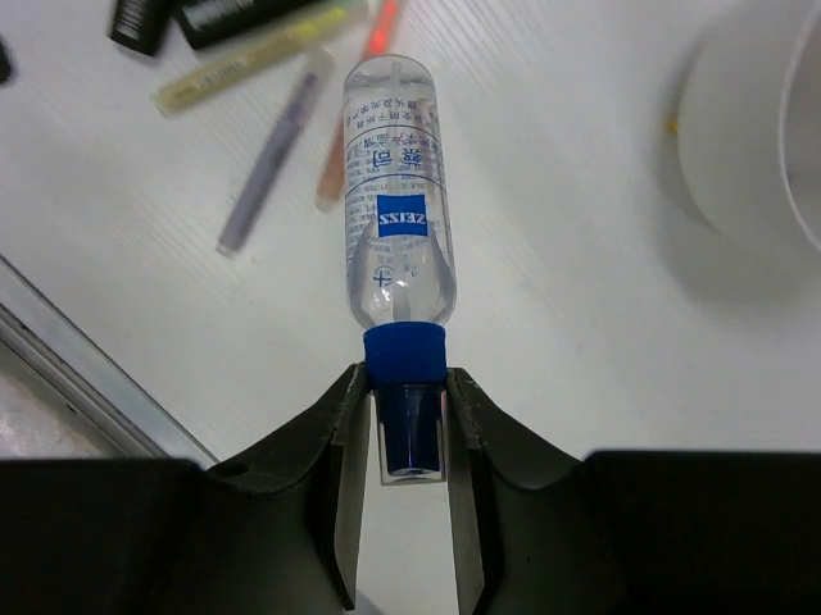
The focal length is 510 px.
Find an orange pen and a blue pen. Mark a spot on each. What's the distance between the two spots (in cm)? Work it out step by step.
Orange pen: pixel (329, 191), depth ≈ 27.4 cm
Blue pen: pixel (314, 76), depth ≈ 25.8 cm
Gap across the image ≈ 5.6 cm
Depth gap = 27.4 − 25.8 = 1.6 cm
Straight-line distance = √(gap across the image² + depth gap²) = √(5.6² + 1.6²) = 5.8 cm
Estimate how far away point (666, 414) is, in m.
0.32
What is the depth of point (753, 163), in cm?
21.1
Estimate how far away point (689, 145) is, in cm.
25.7
